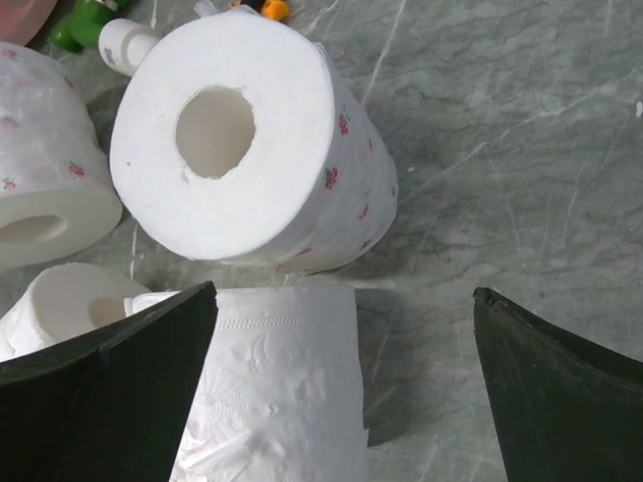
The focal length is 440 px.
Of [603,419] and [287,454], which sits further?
[287,454]

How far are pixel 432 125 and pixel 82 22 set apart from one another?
0.286 meters

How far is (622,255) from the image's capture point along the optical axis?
0.224 metres

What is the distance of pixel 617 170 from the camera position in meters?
0.229

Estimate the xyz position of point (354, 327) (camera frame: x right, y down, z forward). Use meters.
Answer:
(0.018, 0.045, 0.230)

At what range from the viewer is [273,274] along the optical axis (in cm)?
30.0

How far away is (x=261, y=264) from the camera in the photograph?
0.667ft

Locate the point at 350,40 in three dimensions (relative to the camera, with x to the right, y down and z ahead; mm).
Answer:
(20, -137, 298)

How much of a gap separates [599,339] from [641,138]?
0.112 metres

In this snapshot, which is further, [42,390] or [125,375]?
[125,375]

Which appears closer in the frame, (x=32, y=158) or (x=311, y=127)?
(x=311, y=127)

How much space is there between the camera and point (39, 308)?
9.55 inches

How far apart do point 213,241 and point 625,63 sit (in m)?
0.242

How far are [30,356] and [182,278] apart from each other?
9.57 inches

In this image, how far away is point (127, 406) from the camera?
0.323 ft

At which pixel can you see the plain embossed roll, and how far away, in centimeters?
(275,395), 18.6 centimeters

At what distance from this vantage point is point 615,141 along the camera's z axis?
0.231 m

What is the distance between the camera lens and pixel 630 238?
8.79 inches
